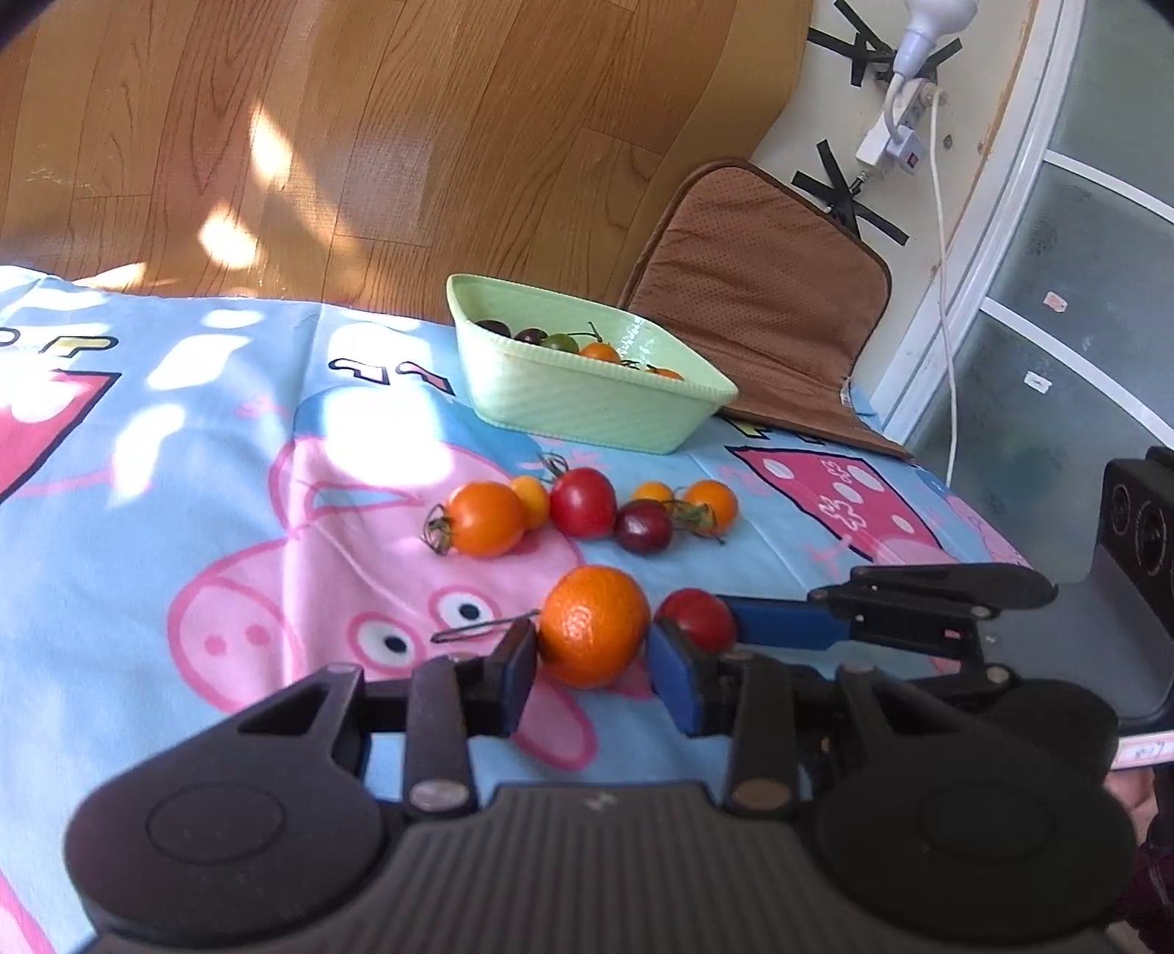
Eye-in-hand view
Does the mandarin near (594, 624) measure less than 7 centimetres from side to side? yep
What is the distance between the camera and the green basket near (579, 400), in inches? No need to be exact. 11 inches
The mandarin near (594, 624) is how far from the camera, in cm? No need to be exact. 15 centimetres
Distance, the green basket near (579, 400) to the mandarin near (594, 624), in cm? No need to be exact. 17 centimetres
